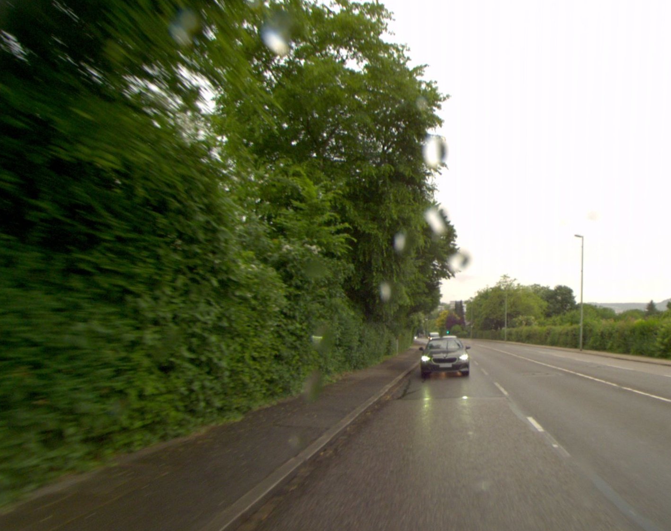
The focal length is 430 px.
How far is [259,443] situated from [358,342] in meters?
10.7

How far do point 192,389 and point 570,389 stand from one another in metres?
9.73

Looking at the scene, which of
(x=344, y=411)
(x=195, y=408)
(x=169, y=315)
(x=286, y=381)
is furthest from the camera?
(x=286, y=381)

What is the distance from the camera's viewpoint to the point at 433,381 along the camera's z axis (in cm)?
1506

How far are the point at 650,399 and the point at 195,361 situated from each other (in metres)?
9.58

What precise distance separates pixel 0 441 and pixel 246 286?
3888mm

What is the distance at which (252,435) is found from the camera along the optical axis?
22.6 ft

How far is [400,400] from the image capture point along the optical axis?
11.0m

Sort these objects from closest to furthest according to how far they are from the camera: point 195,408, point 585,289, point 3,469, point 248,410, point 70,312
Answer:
1. point 3,469
2. point 70,312
3. point 195,408
4. point 248,410
5. point 585,289

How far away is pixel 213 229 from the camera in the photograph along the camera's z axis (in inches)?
267

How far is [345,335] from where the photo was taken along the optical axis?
50.8ft

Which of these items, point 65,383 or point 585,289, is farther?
point 585,289

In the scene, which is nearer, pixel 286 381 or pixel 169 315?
pixel 169 315

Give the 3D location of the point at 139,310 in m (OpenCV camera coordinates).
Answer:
(-2.11, 0.55, 5.62)

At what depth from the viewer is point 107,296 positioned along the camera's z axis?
502cm

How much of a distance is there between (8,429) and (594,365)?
859 inches

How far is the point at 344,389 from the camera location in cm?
1267

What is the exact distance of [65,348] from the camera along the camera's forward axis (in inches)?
187

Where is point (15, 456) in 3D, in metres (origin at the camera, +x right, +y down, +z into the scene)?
(-2.62, 1.66, 4.26)

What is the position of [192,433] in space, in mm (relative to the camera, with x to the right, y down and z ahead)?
(-1950, 2399, 6522)

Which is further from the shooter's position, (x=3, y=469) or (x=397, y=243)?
(x=397, y=243)

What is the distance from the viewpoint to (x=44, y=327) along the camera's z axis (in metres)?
4.41

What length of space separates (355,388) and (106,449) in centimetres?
804
